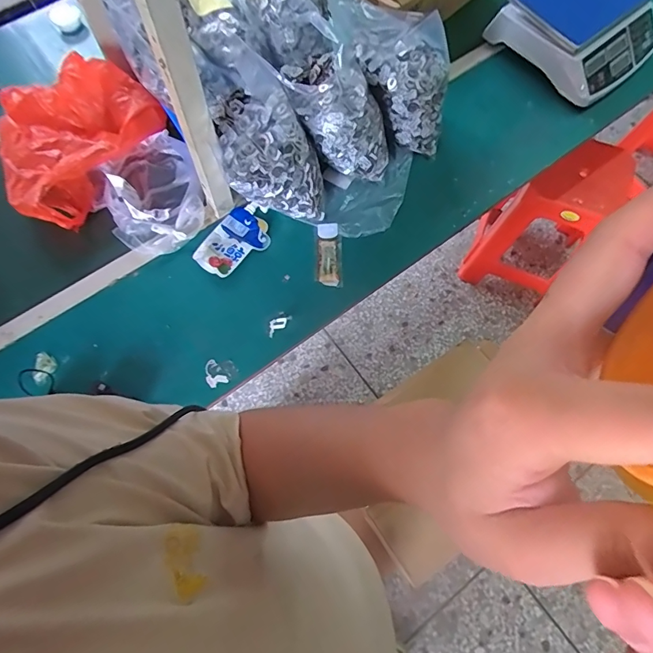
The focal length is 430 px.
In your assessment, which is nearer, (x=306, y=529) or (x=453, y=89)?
(x=306, y=529)

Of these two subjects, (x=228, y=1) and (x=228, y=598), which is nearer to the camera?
(x=228, y=598)

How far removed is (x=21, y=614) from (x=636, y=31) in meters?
1.366

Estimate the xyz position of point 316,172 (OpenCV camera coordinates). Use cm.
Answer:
(-1.8, -29.4, 82.2)

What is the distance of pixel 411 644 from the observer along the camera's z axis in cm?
126.0

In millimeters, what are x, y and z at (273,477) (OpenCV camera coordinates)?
(-36, 103, 295)

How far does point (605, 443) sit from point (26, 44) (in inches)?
54.37

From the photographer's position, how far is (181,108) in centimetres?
62.1

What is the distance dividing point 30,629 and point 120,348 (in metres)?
0.670

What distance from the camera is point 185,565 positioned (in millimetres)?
231

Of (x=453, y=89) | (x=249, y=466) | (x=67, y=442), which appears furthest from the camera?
(x=453, y=89)

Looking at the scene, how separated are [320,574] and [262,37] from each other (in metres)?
0.907

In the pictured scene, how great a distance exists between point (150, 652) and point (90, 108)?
1038mm

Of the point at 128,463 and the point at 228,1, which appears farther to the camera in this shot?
the point at 228,1

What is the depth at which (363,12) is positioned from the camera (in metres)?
0.821

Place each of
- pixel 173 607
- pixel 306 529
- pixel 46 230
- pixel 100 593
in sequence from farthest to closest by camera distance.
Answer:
pixel 46 230 → pixel 306 529 → pixel 173 607 → pixel 100 593

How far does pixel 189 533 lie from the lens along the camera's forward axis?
24.6 centimetres

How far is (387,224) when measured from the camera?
85.8 centimetres

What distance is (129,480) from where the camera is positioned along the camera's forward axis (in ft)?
0.766

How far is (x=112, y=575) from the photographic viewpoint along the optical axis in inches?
7.50

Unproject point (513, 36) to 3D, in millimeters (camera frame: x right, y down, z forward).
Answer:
(429, -668, 994)

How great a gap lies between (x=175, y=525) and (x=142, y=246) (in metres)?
0.719

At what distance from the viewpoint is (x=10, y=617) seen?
0.156m
